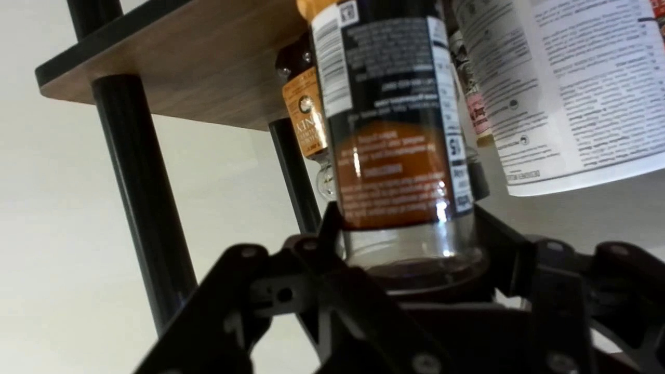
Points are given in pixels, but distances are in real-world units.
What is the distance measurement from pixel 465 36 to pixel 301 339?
21.07 inches

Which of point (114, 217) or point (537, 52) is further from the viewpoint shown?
point (114, 217)

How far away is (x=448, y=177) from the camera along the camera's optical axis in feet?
0.42

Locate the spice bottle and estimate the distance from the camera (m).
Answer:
(391, 135), 0.125 m

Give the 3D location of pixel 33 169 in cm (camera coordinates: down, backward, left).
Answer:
(-3.6, -74.7, 59.1)

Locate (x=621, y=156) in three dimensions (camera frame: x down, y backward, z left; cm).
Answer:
(-1.6, -19.5, -14.6)

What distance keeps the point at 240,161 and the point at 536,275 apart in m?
0.59

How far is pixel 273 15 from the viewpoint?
0.22 meters

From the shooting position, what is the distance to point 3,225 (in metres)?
0.78

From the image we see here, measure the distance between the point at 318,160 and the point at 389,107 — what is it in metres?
0.15

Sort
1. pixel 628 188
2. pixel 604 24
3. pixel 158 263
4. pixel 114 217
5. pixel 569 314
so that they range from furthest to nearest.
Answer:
1. pixel 114 217
2. pixel 628 188
3. pixel 158 263
4. pixel 604 24
5. pixel 569 314

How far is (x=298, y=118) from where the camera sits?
0.866 feet

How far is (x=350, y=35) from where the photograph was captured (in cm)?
12.7

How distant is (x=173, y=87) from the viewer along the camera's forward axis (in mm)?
279

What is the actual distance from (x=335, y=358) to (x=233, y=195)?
1.981ft

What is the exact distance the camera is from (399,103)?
125 millimetres

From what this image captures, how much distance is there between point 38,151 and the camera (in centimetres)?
73.9

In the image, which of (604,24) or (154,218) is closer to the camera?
(604,24)
